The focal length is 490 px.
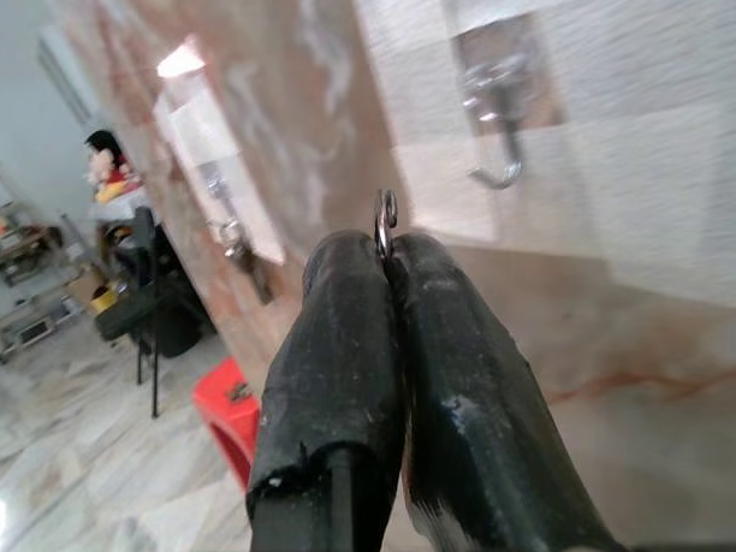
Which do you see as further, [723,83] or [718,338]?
[718,338]

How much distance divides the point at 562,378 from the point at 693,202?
7.1 cm

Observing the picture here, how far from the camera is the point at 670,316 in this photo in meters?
0.111

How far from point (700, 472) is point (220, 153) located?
264 millimetres

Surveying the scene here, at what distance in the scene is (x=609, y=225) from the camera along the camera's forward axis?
11.2 centimetres

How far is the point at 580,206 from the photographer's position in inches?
4.53

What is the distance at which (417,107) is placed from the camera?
0.142 meters

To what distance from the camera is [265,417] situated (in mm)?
62

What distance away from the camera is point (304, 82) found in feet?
0.610

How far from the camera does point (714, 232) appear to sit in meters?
0.095

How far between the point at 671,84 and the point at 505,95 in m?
0.037

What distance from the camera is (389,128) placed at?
0.157 m

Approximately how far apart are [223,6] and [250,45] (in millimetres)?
21

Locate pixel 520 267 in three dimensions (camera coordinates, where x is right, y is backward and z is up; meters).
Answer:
(0.044, -0.140, 0.002)

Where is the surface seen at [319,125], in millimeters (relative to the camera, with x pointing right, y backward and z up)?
(-20, -192, 60)

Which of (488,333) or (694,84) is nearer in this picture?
(488,333)

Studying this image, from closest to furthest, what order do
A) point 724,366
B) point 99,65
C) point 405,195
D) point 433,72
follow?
point 724,366
point 433,72
point 405,195
point 99,65
